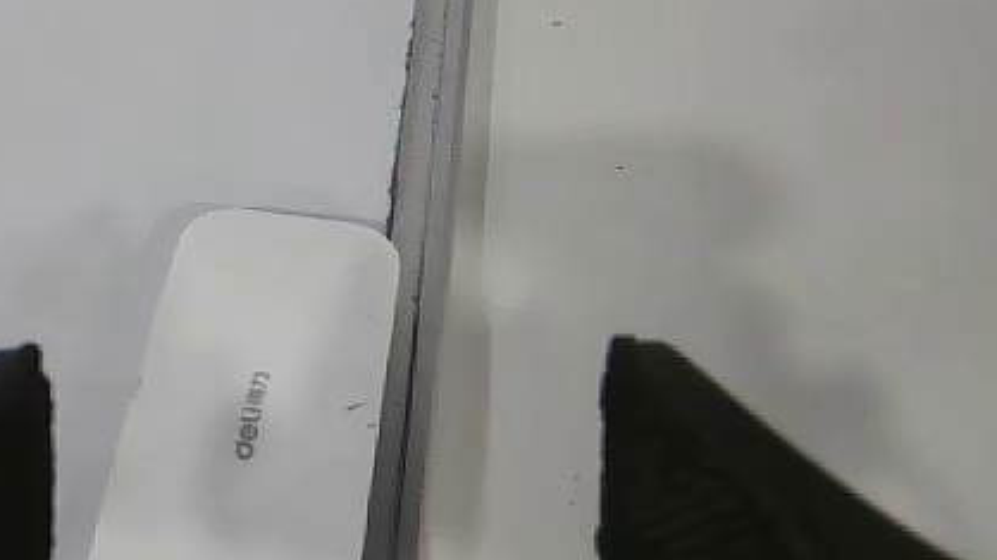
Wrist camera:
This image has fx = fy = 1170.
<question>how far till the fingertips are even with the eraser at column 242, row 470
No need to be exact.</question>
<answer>13 cm</answer>
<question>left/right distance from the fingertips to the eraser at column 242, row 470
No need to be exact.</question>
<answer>Left 2 cm</answer>
